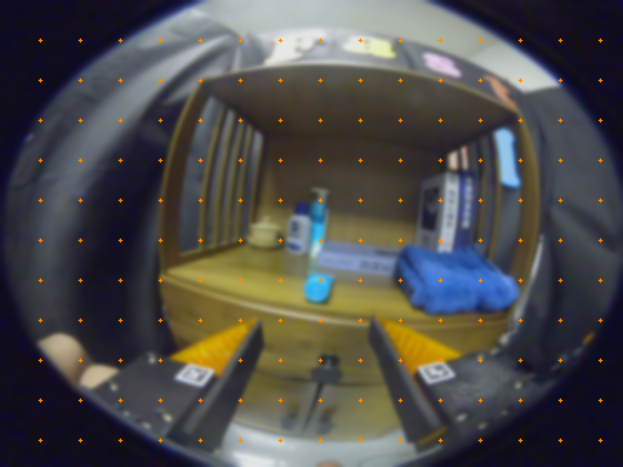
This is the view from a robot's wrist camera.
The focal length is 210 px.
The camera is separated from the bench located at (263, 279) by 32.0 cm.
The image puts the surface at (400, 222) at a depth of 54.7 cm.
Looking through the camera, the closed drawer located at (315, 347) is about 22.5 cm away.
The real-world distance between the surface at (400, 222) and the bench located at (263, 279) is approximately 40.8 cm.
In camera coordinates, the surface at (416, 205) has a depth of 53.4 cm.
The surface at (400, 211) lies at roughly 54.4 cm from the camera.
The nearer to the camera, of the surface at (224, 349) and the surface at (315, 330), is the surface at (224, 349).
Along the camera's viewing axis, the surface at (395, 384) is 7.1 cm out.
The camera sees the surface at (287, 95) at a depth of 32.4 cm.
